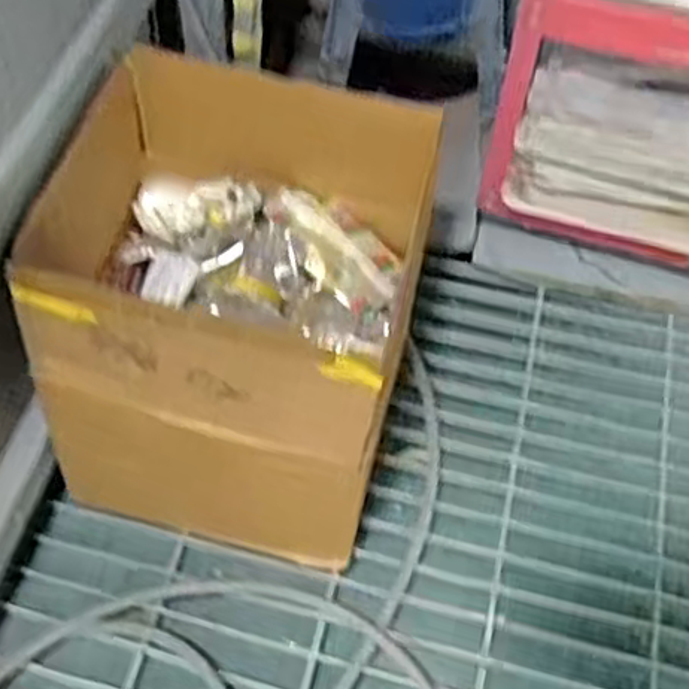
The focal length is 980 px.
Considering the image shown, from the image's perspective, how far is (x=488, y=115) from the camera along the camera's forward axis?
1.39 m

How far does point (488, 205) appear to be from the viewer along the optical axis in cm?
137.3

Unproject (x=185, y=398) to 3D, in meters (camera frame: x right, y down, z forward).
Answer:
(-0.150, 0.051, 0.927)

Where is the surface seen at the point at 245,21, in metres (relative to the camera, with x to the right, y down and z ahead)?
(-0.126, -0.411, 1.225)

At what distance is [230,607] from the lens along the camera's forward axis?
3.691 ft

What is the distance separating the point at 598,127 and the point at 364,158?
30.1 cm

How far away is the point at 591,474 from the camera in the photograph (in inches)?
49.63

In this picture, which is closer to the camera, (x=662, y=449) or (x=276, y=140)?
(x=276, y=140)

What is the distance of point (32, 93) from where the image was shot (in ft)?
3.23

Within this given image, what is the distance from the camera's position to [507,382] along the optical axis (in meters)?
1.34

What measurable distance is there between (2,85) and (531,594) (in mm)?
805

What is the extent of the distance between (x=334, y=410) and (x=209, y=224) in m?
0.34

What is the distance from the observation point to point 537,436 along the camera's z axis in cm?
129.5

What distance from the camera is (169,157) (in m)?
1.13

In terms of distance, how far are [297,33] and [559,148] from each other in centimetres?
56.7

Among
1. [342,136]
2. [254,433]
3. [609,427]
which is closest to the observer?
[254,433]

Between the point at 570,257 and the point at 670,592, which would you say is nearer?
the point at 670,592

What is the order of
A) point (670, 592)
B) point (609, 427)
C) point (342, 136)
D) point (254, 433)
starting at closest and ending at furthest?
point (254, 433) < point (342, 136) < point (670, 592) < point (609, 427)

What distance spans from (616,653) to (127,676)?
542 millimetres

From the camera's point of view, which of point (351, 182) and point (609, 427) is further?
point (609, 427)

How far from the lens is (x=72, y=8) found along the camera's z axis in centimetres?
98.7

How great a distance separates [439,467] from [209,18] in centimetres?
62.6

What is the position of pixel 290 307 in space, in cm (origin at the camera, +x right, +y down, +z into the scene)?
(-5.9, -4.0, 106.3)
